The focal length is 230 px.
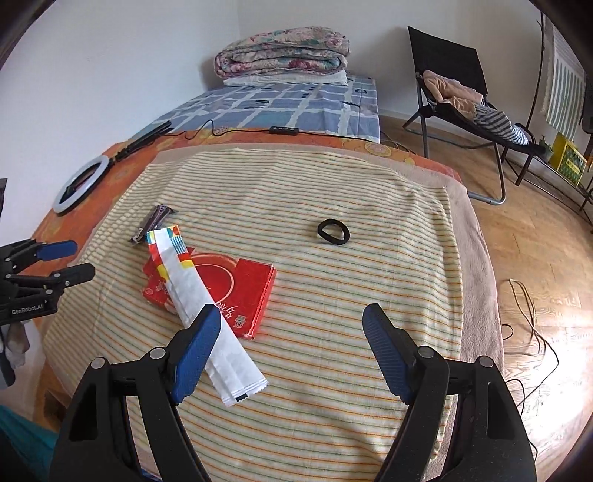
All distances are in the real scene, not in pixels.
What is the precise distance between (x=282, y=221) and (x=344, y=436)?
0.25 meters

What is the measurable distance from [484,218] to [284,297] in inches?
39.49

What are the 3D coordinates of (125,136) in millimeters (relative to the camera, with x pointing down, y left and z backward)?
(-475, 722, -708)

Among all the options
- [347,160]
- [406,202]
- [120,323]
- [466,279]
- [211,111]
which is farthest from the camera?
[211,111]

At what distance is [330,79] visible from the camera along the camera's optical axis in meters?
0.94

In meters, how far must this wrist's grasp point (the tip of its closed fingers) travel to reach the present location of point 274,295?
0.10

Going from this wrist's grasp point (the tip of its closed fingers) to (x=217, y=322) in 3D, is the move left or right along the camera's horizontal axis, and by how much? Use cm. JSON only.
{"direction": "left", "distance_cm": 3.9}

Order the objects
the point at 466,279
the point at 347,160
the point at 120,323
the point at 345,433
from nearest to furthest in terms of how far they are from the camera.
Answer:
the point at 345,433 < the point at 120,323 < the point at 466,279 < the point at 347,160

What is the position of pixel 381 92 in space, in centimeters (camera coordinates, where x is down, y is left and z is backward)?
(-108.6, -63.4, -124.9)

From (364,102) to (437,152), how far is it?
0.67m

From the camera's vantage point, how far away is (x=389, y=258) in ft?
0.81

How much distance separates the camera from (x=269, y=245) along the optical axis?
0.26m

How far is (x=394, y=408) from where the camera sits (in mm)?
149

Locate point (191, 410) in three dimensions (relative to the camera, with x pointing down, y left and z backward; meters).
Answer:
(0.152, 0.093, -0.156)

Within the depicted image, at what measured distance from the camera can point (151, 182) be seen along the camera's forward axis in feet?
1.23

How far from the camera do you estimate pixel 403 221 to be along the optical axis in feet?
0.91

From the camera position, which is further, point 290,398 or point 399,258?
point 399,258

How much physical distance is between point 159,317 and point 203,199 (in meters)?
0.19

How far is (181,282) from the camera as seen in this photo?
202 mm

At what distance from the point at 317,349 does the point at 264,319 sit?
58mm

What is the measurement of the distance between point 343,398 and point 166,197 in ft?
1.21

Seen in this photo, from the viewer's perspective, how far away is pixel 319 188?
1.053 ft

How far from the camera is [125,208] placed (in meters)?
0.34

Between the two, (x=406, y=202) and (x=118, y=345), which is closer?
(x=118, y=345)

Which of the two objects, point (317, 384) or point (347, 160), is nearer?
point (317, 384)

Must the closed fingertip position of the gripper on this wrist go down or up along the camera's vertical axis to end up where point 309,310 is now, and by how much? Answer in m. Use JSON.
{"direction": "down", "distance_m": 0.026}

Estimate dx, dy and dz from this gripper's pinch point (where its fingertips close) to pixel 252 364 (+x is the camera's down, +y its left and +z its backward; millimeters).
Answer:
(61, 33, -40)
